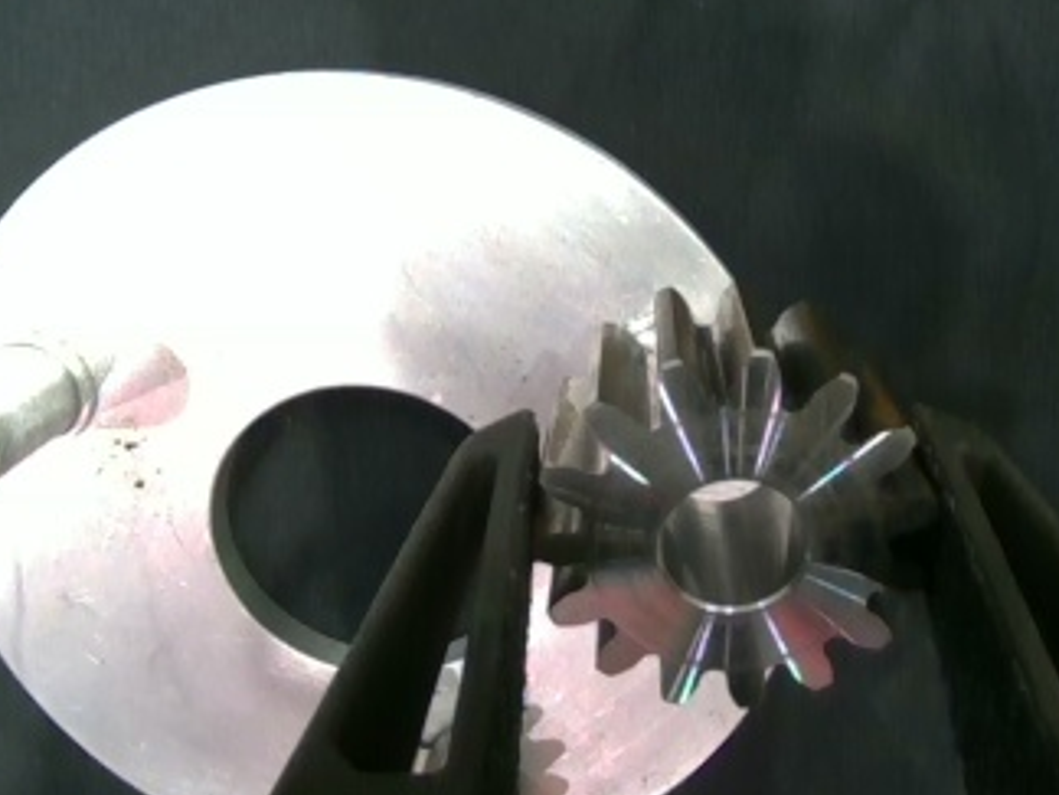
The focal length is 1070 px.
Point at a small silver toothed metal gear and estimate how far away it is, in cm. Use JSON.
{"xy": [717, 482], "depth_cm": 10.4}
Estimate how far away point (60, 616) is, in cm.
17.0
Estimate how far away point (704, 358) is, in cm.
11.5
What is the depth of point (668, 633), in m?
0.110
